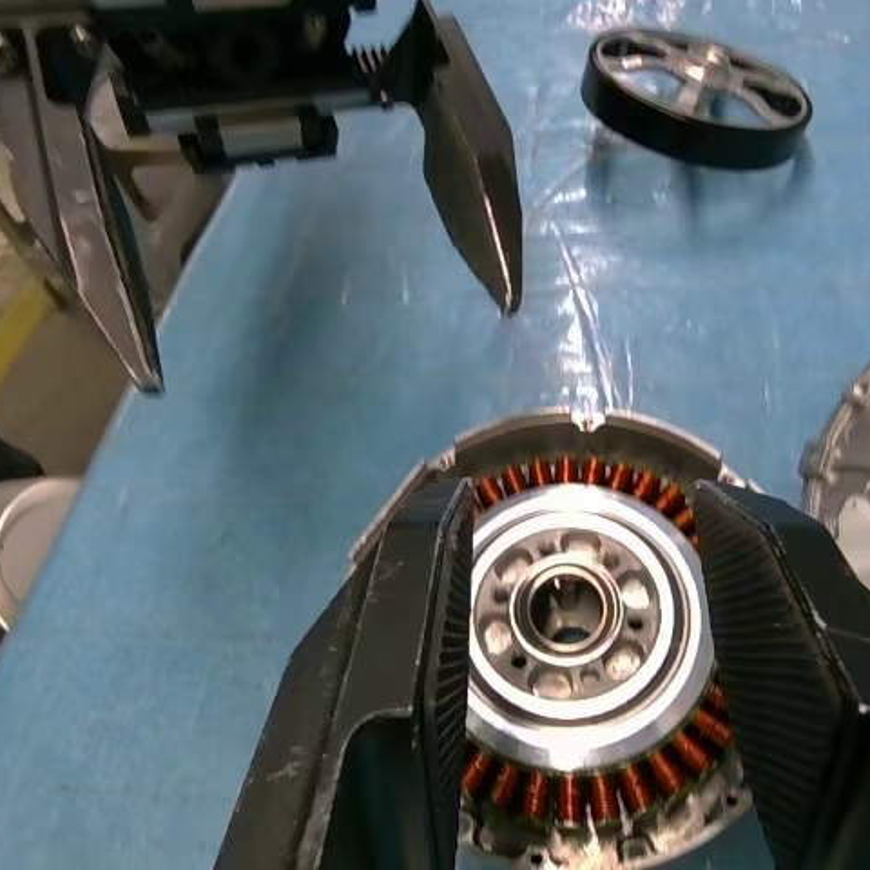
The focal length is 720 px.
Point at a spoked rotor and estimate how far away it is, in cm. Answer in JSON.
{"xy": [698, 100], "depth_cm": 24.8}
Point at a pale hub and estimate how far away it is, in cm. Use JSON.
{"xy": [571, 609], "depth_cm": 14.7}
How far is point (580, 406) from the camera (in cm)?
21.2
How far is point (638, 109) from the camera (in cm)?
23.6
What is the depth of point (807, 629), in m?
0.066
